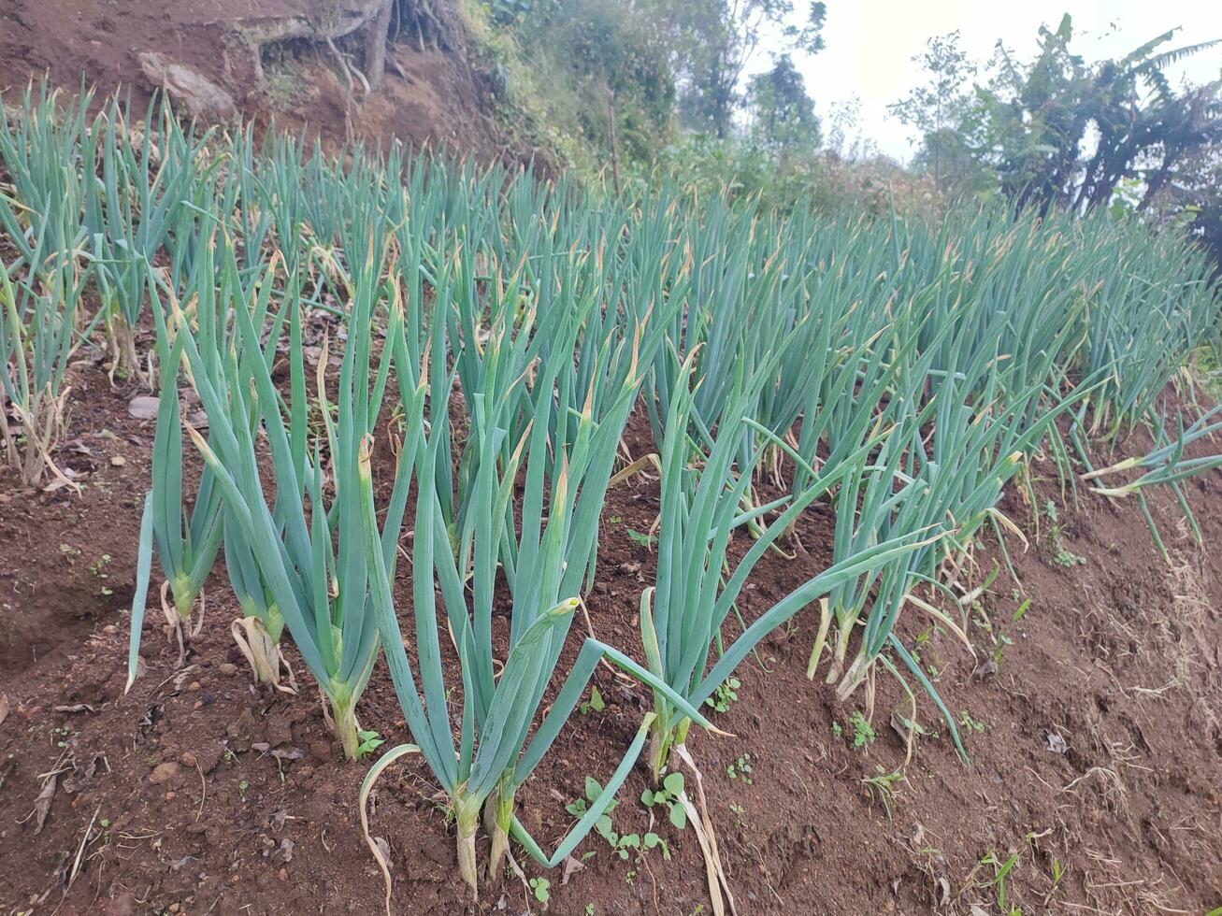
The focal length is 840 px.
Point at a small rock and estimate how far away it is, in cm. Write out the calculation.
Location: (187, 87)
Opposite edges: (137, 54), (235, 116)
Apparent size = sqrt((235 - 137)^2 + (116 - 54)^2) = 116 px
True size ≈ 37.0 cm
Distance = focal length * true size / apparent size = 840 * 37.0 / 116 = 267.9 cm
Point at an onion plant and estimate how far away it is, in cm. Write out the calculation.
Location: (534, 593)
Opposite edges: (476, 887), (510, 320)
Apparent size = sqrt((510 - 476)^2 + (887 - 320)^2) = 568 px
True size ≈ 44.4 cm
Distance = focal length * true size / apparent size = 840 * 44.4 / 568 = 65.7 cm
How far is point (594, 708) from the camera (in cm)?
83.6
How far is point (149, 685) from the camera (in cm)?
78.7
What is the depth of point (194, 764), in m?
0.738
